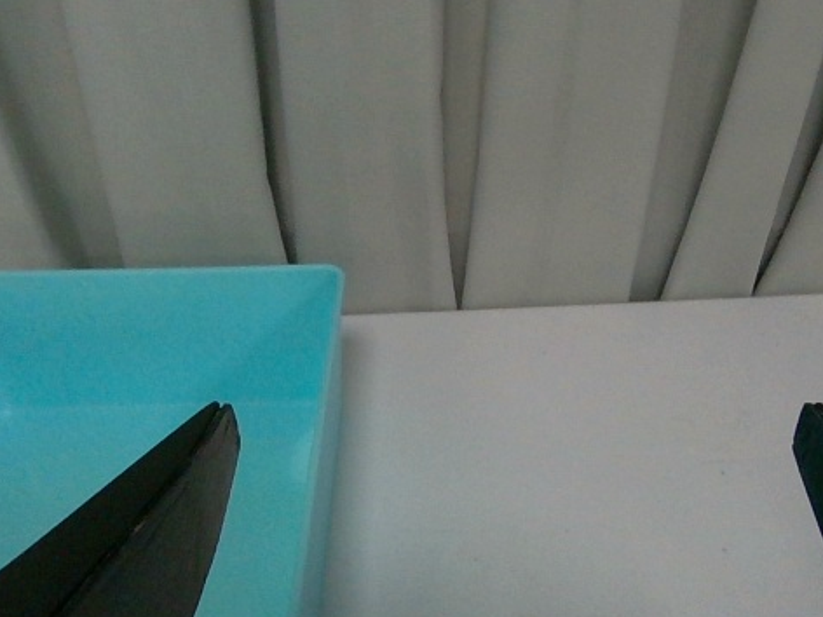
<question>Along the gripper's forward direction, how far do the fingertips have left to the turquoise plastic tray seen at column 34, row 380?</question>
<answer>approx. 0.267 m</answer>
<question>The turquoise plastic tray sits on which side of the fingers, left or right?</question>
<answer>left</answer>
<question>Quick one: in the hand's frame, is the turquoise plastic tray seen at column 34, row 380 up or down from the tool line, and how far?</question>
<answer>0.219 m down</answer>
